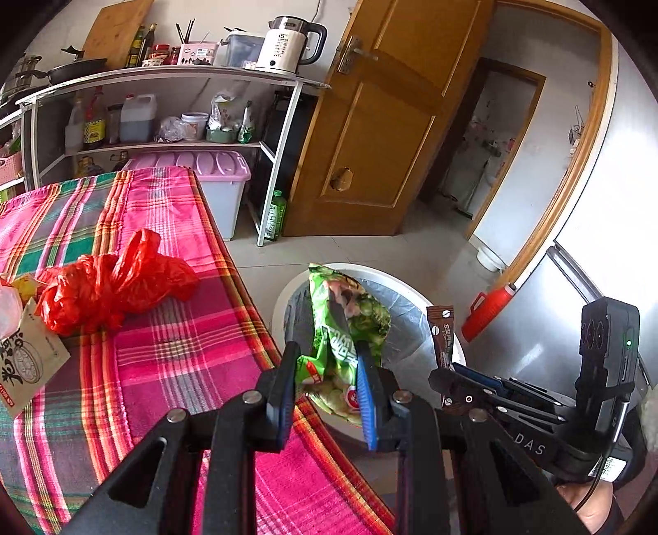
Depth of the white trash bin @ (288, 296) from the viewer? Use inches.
around 10.5in

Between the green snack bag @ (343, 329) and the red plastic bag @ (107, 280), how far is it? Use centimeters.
around 14.2cm

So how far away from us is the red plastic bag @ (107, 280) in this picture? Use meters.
around 0.111m

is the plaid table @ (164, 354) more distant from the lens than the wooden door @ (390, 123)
no

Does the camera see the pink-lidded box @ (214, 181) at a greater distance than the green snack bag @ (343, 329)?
yes

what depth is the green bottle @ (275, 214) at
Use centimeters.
around 105.4cm

